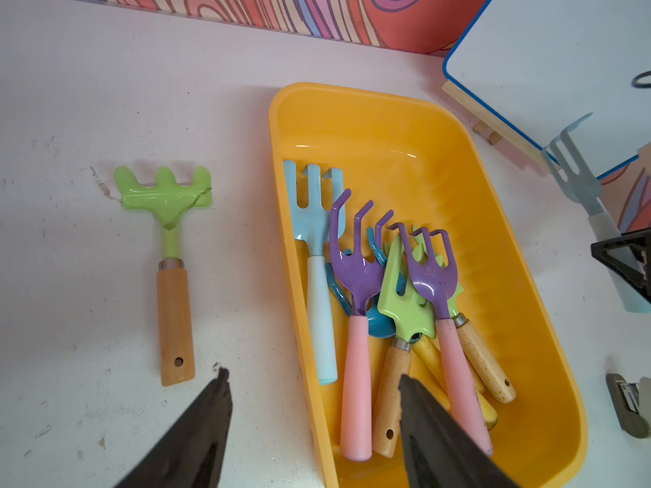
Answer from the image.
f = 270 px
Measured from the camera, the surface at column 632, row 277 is 296 mm away.
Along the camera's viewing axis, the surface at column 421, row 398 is 82 mm out.
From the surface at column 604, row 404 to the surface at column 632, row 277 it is 176 mm.
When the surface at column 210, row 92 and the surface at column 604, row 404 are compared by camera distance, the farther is the surface at column 604, row 404.
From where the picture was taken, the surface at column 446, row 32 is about 511 mm away.
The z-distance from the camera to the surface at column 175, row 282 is 209 mm.
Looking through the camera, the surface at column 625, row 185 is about 568 mm away.
